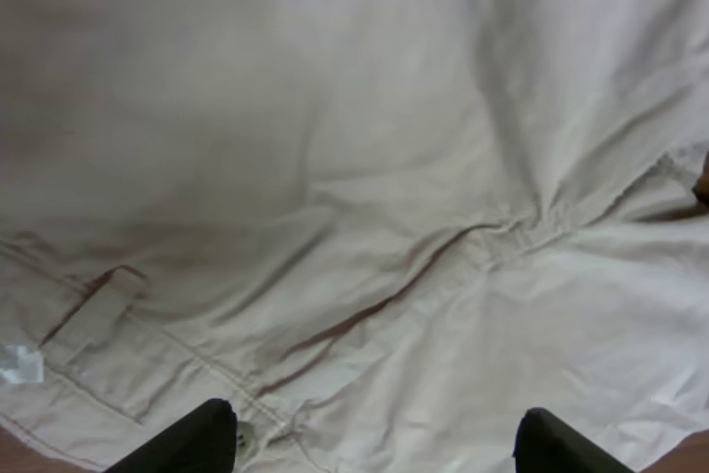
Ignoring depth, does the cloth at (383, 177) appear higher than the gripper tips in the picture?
Yep
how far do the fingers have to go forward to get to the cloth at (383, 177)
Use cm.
13.6 centimetres
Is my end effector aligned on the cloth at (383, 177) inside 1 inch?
Yep
